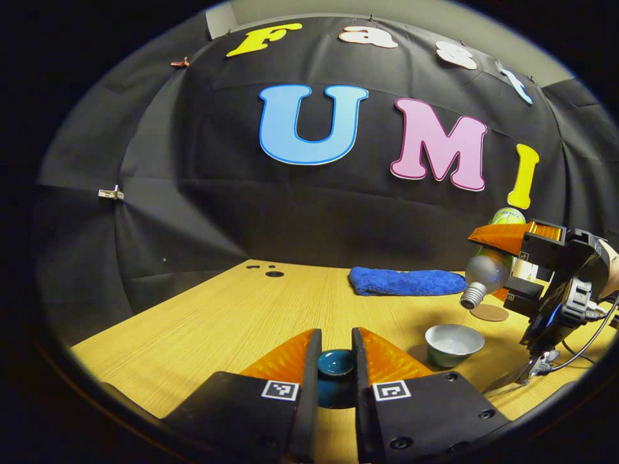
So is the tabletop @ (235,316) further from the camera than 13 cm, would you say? Yes.
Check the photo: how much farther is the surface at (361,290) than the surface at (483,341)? About 31.9 cm further away.
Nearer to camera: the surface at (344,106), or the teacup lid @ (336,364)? The teacup lid @ (336,364).
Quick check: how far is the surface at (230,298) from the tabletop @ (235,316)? roughly 8.2 cm
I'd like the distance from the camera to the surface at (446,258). Approximately 62.1 cm.
